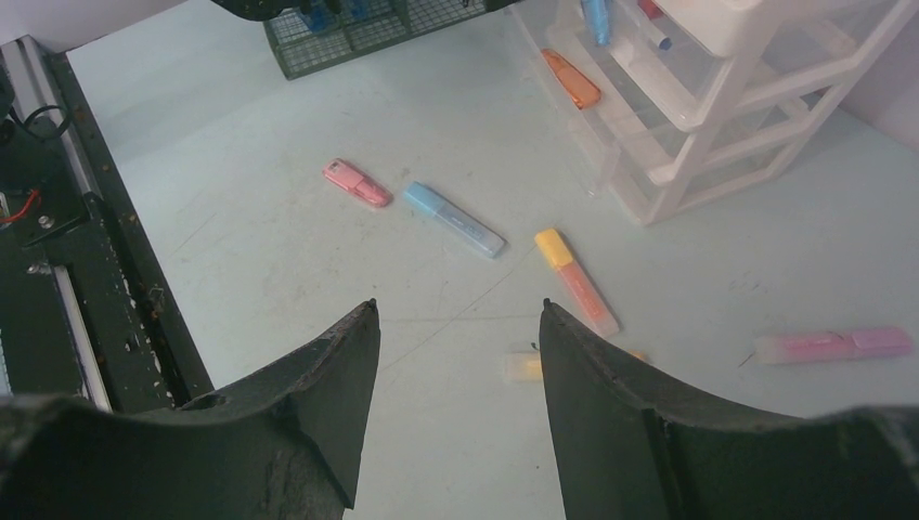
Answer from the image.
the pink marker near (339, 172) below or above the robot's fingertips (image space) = above
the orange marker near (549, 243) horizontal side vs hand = right
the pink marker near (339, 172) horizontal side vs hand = left
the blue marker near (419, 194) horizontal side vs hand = left
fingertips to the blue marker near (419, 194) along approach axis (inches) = 11
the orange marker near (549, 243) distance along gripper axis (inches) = 8
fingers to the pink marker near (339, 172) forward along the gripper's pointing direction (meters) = 0.31
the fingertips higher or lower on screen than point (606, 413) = higher
